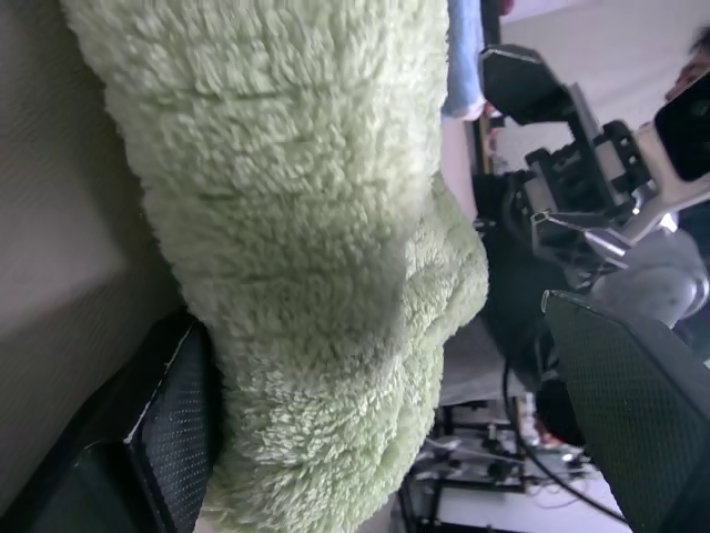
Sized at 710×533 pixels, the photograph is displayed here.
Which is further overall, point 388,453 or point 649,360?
point 388,453

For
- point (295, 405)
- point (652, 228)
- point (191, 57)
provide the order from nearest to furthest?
1. point (191, 57)
2. point (295, 405)
3. point (652, 228)

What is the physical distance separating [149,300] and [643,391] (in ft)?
0.264

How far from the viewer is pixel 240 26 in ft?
0.181

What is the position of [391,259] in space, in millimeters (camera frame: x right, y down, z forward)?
(6, -1, 74)

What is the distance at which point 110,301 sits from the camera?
0.071 meters

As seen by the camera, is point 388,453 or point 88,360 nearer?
point 88,360

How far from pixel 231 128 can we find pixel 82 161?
2.6 cm

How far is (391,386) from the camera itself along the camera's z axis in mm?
89

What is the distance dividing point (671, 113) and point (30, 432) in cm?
24.6

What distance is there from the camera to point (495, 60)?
0.606 feet

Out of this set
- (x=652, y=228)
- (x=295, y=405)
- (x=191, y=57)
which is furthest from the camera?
(x=652, y=228)

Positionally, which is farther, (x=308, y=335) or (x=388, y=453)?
(x=388, y=453)

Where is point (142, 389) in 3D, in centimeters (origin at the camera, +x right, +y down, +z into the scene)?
(-3.1, 1.7, 6.2)

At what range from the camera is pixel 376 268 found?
7.3cm

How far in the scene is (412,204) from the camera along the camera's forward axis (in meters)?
0.075

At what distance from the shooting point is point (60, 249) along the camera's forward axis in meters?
0.065

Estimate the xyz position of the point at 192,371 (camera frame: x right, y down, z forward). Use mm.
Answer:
(-26, 17, 70)

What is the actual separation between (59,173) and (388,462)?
0.085 m

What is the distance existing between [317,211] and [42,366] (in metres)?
0.046

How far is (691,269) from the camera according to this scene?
273 mm

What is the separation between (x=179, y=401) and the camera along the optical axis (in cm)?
6.6

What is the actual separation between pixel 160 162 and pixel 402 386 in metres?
0.066
